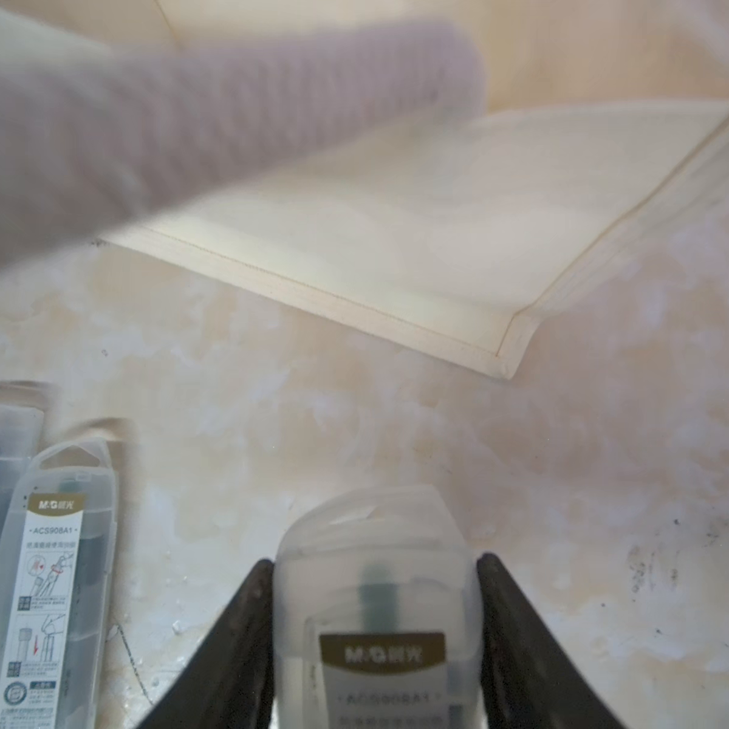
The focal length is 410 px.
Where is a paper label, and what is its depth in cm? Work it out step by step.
Location: (27, 692)
Edges: (11, 606), (67, 615)
Apparent span = √((67 - 11)² + (615 - 606)²) = 57 px
Real span ≈ 2.4 cm
Distance = focal length · real span / apparent span = 410 · 2.4 / 57 = 17.3 cm
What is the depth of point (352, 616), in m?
0.07
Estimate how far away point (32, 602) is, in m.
0.17
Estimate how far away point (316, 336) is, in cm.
20.8
